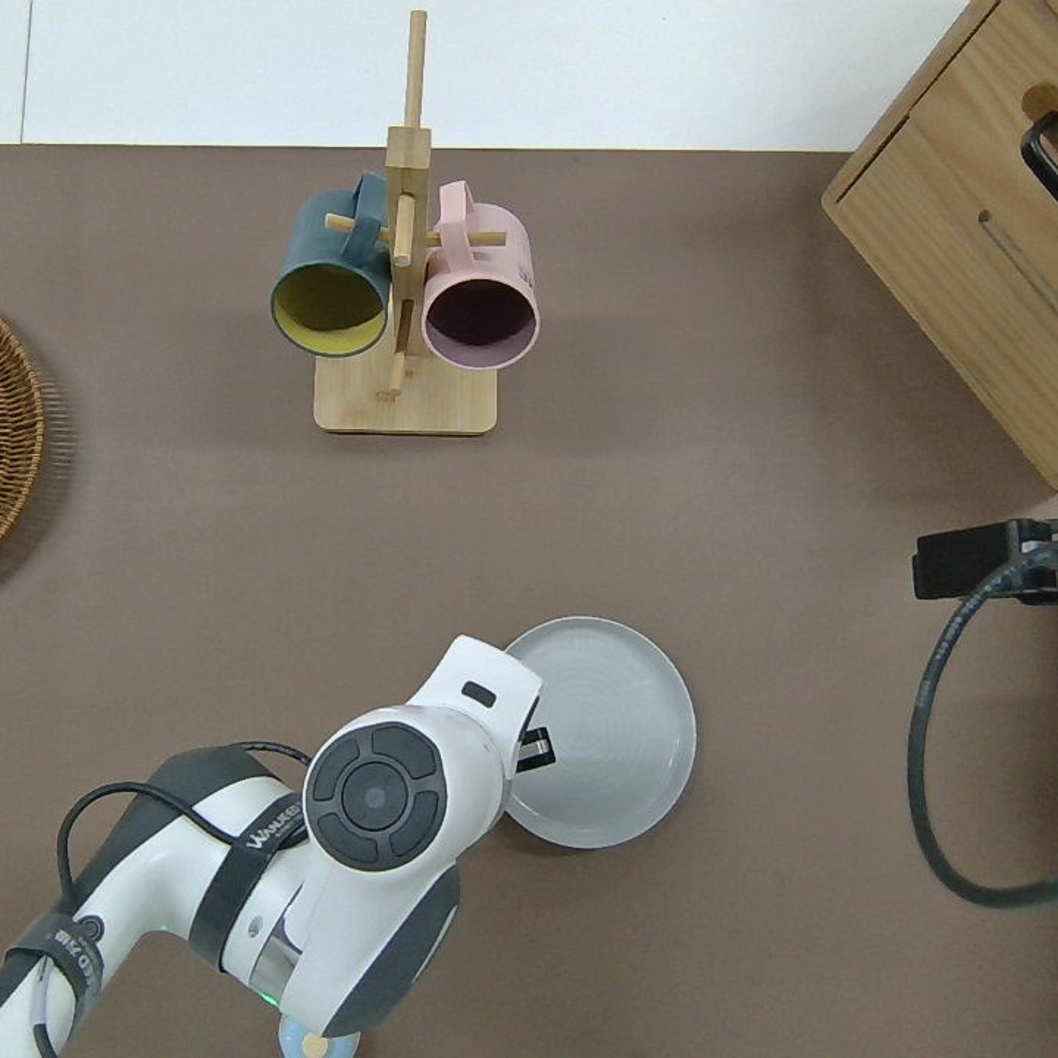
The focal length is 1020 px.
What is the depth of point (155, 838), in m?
0.527
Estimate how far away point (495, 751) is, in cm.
60.4
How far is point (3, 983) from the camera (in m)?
0.452
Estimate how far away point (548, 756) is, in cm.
73.2
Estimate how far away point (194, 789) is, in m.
0.543
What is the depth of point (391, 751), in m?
0.490
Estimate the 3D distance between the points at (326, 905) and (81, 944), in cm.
11.4
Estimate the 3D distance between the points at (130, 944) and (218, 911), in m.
0.047
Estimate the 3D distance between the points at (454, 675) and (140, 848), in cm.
21.1
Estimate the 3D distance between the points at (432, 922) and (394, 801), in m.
0.081
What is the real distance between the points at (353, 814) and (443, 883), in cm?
7.8
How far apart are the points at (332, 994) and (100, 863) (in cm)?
13.3
